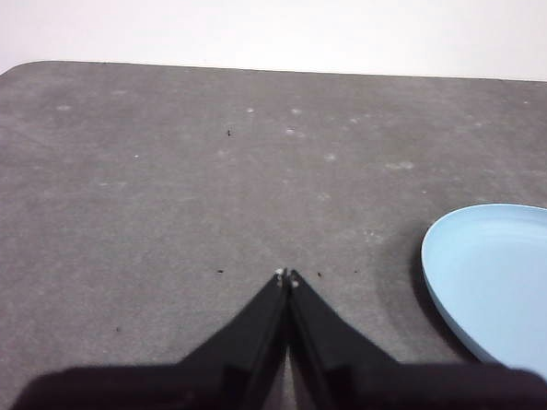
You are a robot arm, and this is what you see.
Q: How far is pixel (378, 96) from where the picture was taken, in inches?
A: ~25.8 inches
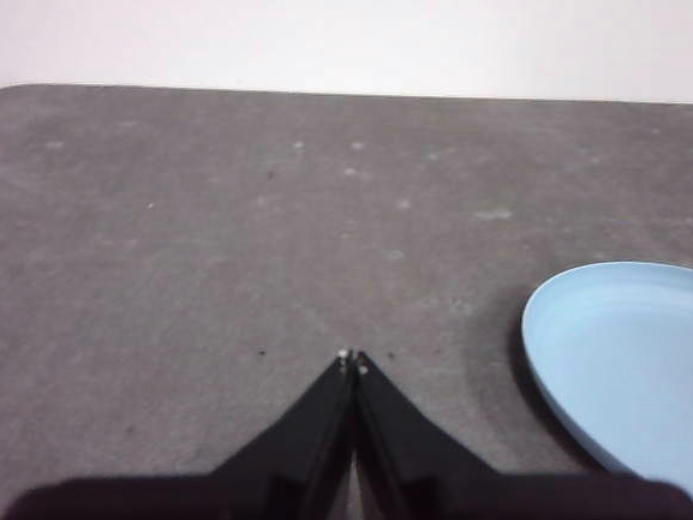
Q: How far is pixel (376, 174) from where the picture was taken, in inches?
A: ~20.6 inches
